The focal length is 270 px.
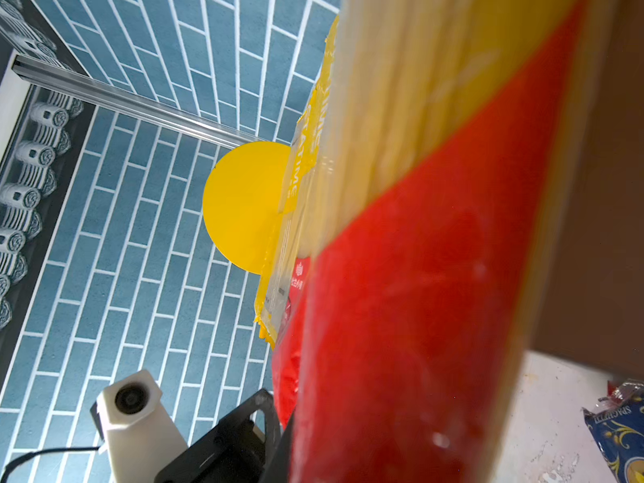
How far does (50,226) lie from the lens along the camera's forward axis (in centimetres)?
55.1

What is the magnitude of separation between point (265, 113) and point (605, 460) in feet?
2.242

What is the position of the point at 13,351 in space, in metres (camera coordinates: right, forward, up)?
(-0.553, 0.512, -0.184)

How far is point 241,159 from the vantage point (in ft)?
1.417

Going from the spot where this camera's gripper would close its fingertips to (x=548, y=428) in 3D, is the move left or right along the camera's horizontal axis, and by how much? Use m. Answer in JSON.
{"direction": "right", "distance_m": 0.332}

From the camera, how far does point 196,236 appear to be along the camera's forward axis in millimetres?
624

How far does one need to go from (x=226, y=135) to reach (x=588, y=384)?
30.34 inches

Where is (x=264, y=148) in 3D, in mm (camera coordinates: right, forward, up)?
(-89, 442, 136)

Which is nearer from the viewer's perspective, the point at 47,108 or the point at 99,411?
the point at 99,411

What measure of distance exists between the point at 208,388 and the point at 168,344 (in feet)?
0.402

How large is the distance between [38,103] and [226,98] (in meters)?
0.371

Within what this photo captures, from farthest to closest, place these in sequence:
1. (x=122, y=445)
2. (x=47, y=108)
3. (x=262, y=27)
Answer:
(x=47, y=108)
(x=262, y=27)
(x=122, y=445)

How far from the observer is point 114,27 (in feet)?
1.438

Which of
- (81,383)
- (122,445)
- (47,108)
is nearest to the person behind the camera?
(122,445)

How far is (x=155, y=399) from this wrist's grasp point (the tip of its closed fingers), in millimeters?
179

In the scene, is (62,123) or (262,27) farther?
(62,123)

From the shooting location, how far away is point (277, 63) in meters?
0.433

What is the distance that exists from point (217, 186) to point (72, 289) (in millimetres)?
384

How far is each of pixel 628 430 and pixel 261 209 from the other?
1.616ft

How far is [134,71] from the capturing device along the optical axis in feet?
1.728

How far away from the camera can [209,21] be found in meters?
0.387

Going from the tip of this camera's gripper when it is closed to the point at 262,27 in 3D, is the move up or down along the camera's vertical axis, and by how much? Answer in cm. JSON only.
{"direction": "up", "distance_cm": 32.0}

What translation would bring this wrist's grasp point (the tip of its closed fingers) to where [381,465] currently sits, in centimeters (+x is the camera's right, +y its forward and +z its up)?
(0.7, -4.3, 1.5)

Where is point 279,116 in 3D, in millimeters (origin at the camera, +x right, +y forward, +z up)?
(-82, 559, 233)

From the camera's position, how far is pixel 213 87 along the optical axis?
52.0 centimetres

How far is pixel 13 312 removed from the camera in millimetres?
519

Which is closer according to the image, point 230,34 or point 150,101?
point 230,34
